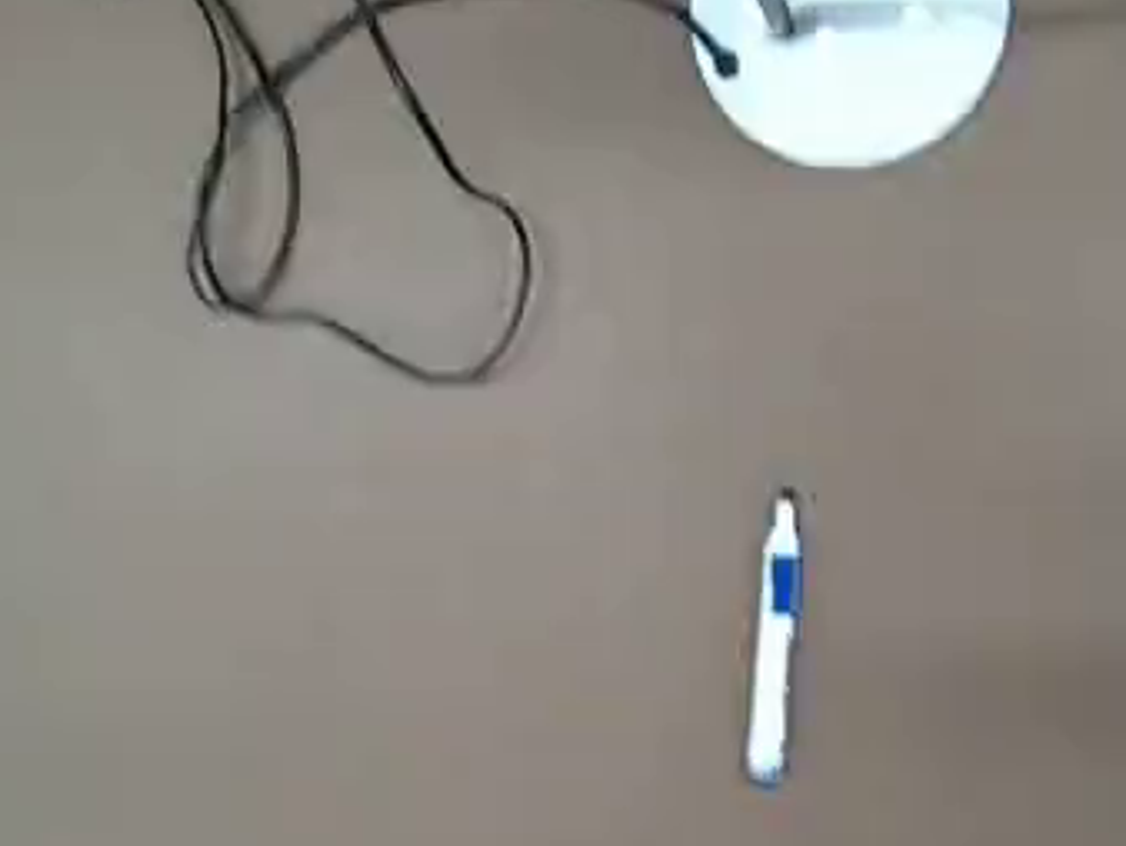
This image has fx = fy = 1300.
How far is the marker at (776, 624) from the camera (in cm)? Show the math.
Physical span ~ 13.6 cm
Endpoints: (763, 787), (787, 492)
Span in the image = sqrt((787 - 763)**2 + (787 - 492)**2) = 296 px
Depth = focal length * physical span / span in the image = 1300 * 13.6 / 296 = 59.7 cm
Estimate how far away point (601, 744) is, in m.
0.61
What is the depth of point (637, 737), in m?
0.61
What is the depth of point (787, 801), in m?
0.61
